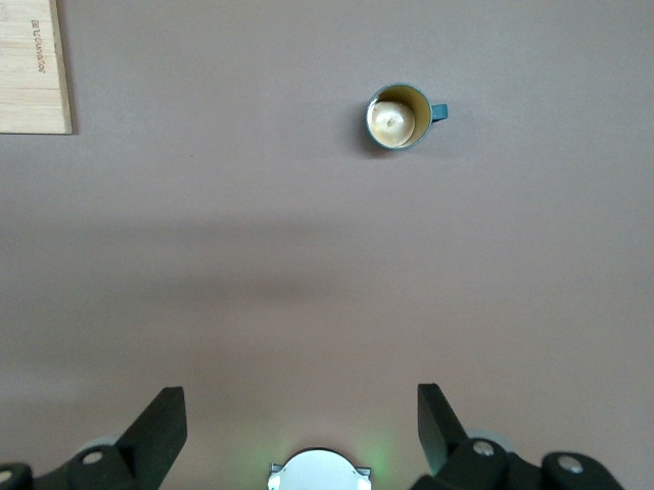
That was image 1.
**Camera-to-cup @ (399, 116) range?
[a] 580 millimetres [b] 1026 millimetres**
a

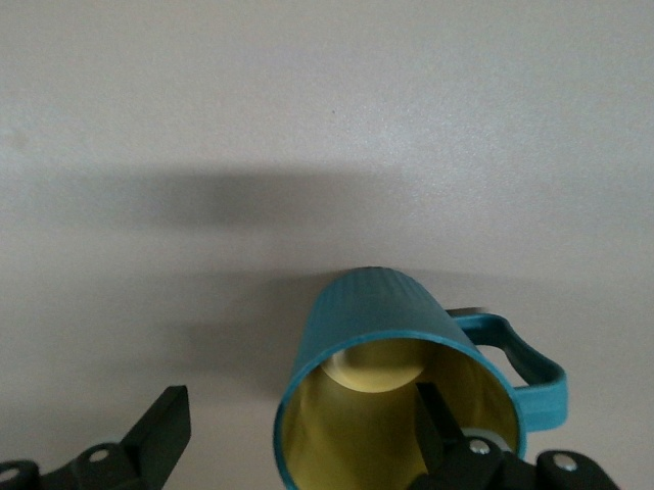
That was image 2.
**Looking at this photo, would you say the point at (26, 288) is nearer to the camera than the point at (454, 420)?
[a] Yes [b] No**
b

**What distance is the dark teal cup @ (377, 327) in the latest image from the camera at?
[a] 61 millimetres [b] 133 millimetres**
b

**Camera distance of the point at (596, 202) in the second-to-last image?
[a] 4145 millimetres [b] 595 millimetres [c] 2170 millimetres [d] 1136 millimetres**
b

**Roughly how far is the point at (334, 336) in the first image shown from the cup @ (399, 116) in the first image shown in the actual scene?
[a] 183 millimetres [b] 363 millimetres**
b

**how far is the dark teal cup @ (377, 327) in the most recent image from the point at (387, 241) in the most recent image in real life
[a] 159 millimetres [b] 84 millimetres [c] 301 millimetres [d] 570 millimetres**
b

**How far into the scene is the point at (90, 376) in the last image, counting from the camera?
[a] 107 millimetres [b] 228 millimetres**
b

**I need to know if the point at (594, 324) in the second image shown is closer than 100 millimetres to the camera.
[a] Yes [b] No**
b

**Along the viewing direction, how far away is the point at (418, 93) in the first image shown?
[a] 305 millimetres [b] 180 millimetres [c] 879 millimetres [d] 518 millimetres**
d

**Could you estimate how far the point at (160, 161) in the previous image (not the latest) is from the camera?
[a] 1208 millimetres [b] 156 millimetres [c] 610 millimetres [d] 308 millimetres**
c

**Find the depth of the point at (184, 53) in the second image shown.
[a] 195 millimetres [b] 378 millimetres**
a

